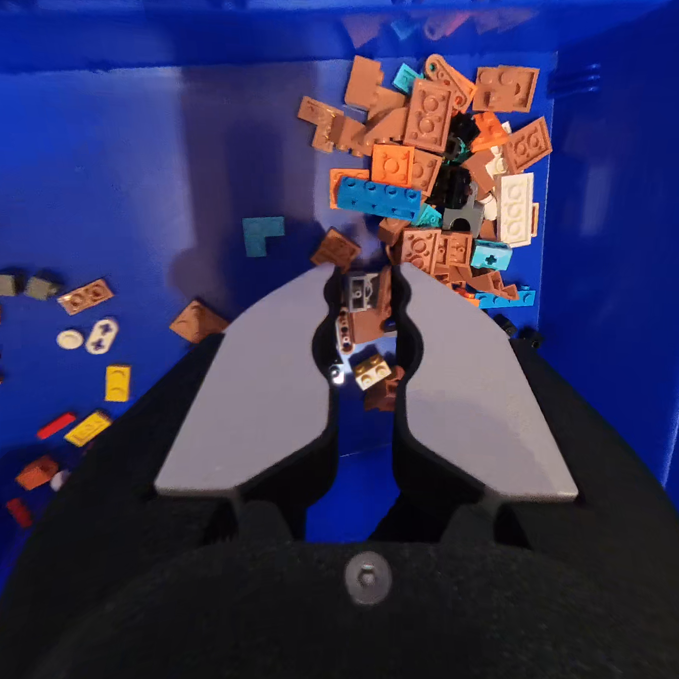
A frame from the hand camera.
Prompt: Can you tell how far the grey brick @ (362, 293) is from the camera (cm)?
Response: Approx. 17.5 centimetres

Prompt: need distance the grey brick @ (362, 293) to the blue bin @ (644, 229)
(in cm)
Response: Approx. 11.0 centimetres

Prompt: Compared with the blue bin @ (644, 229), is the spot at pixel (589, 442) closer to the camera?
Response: Yes

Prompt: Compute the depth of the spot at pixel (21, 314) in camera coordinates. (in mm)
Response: Approx. 164 millimetres

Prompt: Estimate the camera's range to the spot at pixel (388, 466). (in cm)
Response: Approx. 21.5 centimetres

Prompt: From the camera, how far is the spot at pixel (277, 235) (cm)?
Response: Approx. 16.5 centimetres

